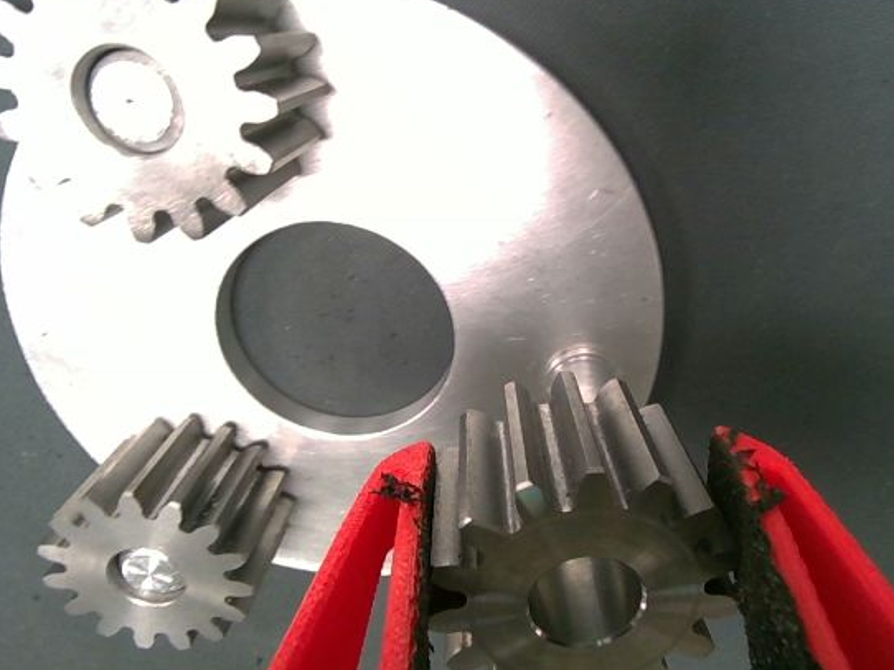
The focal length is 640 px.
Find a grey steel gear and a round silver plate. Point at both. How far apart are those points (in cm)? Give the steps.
Grey steel gear: at (162, 545), depth ≈ 12.0 cm
Round silver plate: at (459, 154), depth ≈ 11.9 cm
Gap in the image plane ≈ 9.3 cm
Depth gap = 12.0 - 11.9 = 0.1 cm
Total distance = sqrt(gap in the image plane^2 + depth gap^2) = sqrt(9.3^2 + 0.1^2) = 9.3 cm
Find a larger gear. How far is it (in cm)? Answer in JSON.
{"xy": [155, 80], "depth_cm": 8.9}
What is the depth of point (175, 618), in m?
0.127
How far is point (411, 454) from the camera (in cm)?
9.0
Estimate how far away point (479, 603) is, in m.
0.083
